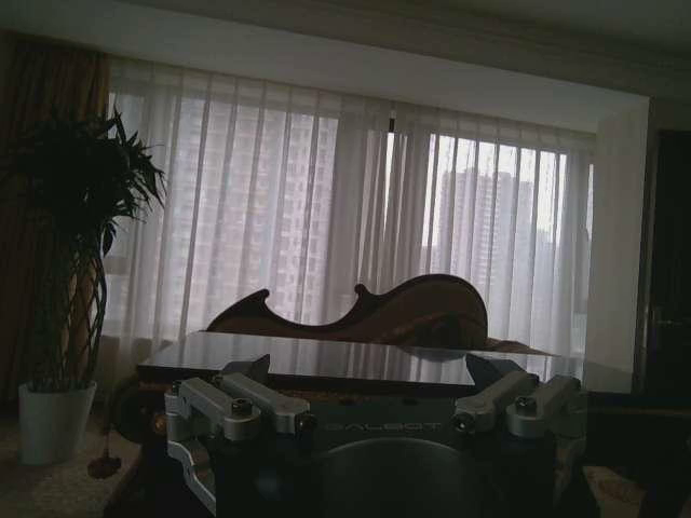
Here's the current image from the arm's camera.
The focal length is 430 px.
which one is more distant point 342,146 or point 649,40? Point 342,146
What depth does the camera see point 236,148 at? 2.88 meters
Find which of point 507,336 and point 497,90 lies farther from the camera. Point 507,336
